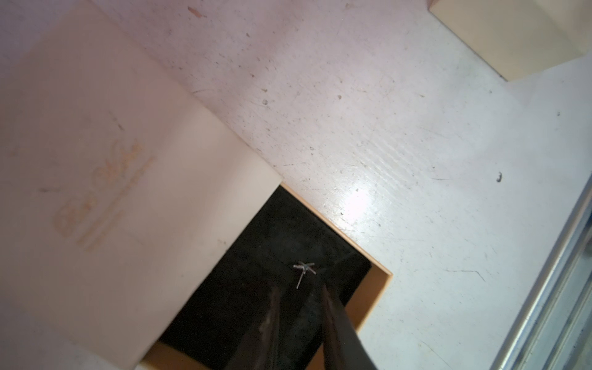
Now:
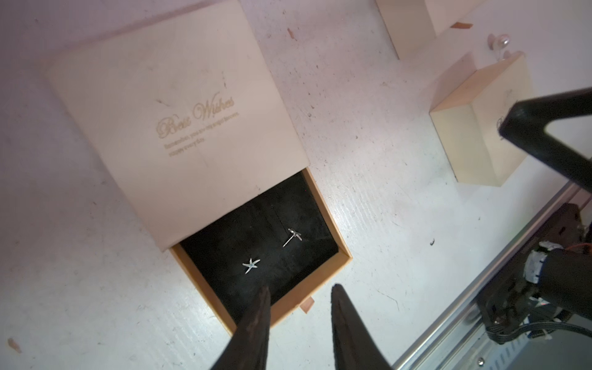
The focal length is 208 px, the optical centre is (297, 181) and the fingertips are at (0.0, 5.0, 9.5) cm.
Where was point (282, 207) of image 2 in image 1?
[275, 242]
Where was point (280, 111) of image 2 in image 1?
[213, 128]
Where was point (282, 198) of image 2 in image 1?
[270, 232]
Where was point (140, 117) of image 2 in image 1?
[29, 223]
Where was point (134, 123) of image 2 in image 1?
[25, 234]
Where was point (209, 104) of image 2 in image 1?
[111, 163]
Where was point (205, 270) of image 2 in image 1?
[206, 358]
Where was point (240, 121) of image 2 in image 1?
[162, 165]
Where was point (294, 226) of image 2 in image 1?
[300, 258]
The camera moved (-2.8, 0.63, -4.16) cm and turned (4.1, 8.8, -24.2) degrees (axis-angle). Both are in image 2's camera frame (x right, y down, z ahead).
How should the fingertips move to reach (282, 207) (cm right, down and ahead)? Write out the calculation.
Match in image 1: (275, 242)
Lens distortion: small
With the camera's turn undone = (275, 242) rotated by (-4.1, -8.8, 24.2) degrees = (214, 238)
Disparity in x = 214 − 282 = -68 px
Pixels from centre = 214 − 297 = -83 px
Depth = (focal length × move right − pixels from centre × move ahead) / disparity = (208 × (-2.8) − (-83) × (-4.16)) / (-68) = (-582.4 − 345.28) / (-68) = -927.68 / (-68) = 13.6 cm
Right of the camera = (x − centre x) × depth / focal length = (282 − 297) × 13.6 / 208 = -1.0 cm
Down from the camera = (y − centre y) × depth / focal length = (207 − 181) × 13.6 / 208 = 1.7 cm
From the fingertips = (right, down, depth) − fingertips = (-1.0, 1.7, 13.6) − (0.0, 5.0, 9.5) = (-1.0, -3.3, 4.1) cm
Between the fingers? no
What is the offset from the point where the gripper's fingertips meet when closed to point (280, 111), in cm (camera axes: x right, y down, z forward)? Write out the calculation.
Match in image 1: (213, 128)
Lens distortion: small
With the camera's turn undone = (213, 128) rotated by (-4.1, -8.8, 24.2) degrees = (205, 102)
Disparity in x = 205 − 280 = -75 px
Pixels from centre = 205 − 297 = -92 px
Depth = (focal length × move right − pixels from centre × move ahead) / disparity = (208 × (-2.8) − (-92) × (-4.16)) / (-75) = (-582.4 − 382.72) / (-75) = -965.12 / (-75) = 12.9 cm
Right of the camera ≈ -1.1 cm
Down from the camera ≈ -4.1 cm
From the fingertips = (right, down, depth) − fingertips = (-1.1, -4.1, 12.9) − (0.0, 5.0, 9.5) = (-1.1, -9.1, 3.4) cm
Between the fingers? no
